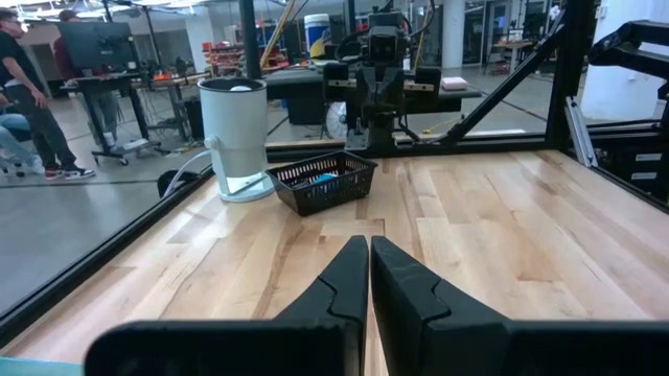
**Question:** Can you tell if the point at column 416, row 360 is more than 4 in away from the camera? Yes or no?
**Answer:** No.

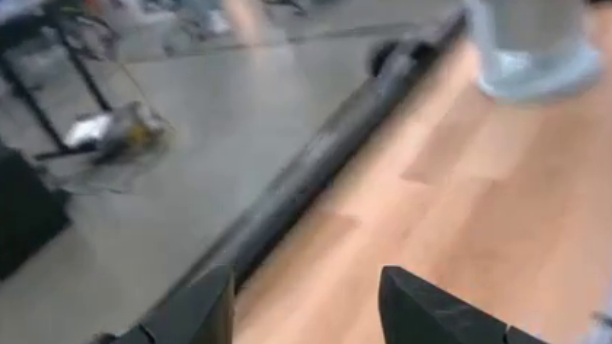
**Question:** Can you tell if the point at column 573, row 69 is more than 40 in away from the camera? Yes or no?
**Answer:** No.

